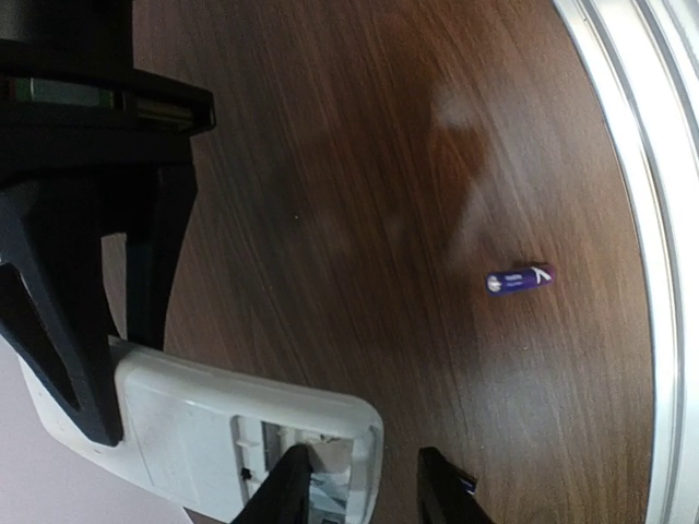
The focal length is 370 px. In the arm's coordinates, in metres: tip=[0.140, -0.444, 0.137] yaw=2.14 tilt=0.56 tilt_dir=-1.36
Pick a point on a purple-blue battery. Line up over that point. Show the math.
Purple-blue battery: pixel (500, 283)
Spot straight below the gripper: (362, 463)
Error right in the picture ≈ 0.017 m
Error up in the picture ≈ 0.033 m
Picture right, in the arm's axes = (cos(yaw), sin(yaw)) = (cos(2.14), sin(2.14)) = (-0.539, 0.842)
Picture up, in the arm's axes = (-sin(yaw), cos(yaw)) = (-0.842, -0.539)
Move = error right · picture right + error up · picture up = 0.017 · (-0.539, 0.842) + 0.033 · (-0.842, -0.539) = (-0.037, -0.003) m
New position = tip + move = (0.140, -0.444) + (-0.037, -0.003) = (0.103, -0.447) m
Length of the move = √((-0.037)² + (-0.003)²) = 0.037 m
Lined up before moving (within 0.02 m)? 0.037 ≥ 0.02, so no
